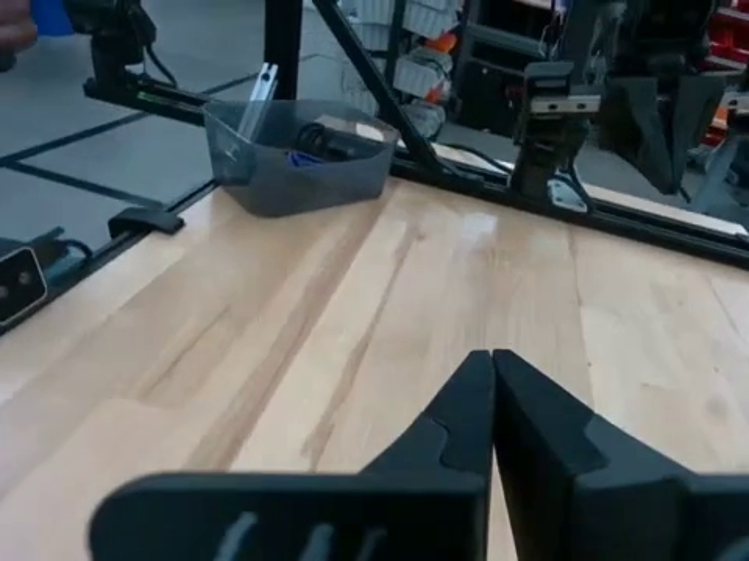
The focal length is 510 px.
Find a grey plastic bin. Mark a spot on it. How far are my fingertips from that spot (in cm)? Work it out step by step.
Where the fingertips would meet: at (487, 370), depth ≈ 10.9 cm
Grey plastic bin: at (278, 187), depth ≈ 51.8 cm
Ahead = object depth − fingertip depth = 51.8 − 10.9 = 40.9 cm
Right of the fingertips ≈ -17.5 cm
Down from the fingertips ≈ -11.8 cm
Distance = √(ahead² + right² + down²) = √(40.9² + (-17.5)² + (-11.8)²) = 46.0 cm
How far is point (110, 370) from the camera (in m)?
0.328
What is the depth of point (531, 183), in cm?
68.2
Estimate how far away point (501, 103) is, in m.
3.411
